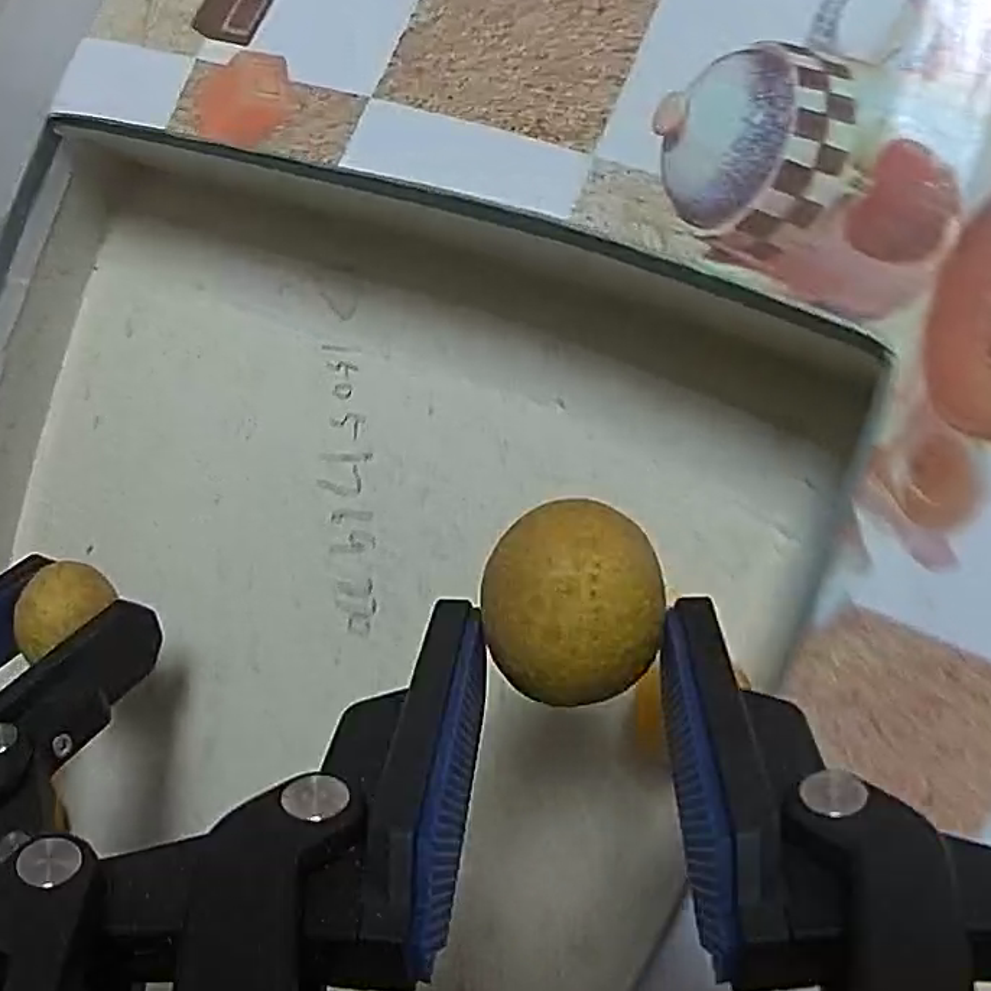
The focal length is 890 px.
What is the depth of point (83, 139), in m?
0.203
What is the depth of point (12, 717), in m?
0.136
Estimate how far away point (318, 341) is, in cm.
19.5
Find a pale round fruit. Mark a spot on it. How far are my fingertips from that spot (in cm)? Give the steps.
Where the fingertips would meet: at (575, 650), depth ≈ 12.9 cm
Pale round fruit: at (569, 595), depth ≈ 10.8 cm
Ahead = object depth - fingertip depth = 10.8 - 12.9 = -2.1 cm
Right of the fingertips ≈ -0.1 cm
Down from the fingertips ≈ -1.3 cm
Total distance = √(ahead² + right² + down²) = √((-2.1)² + (-0.1)² + (-1.3)²) = 2.5 cm
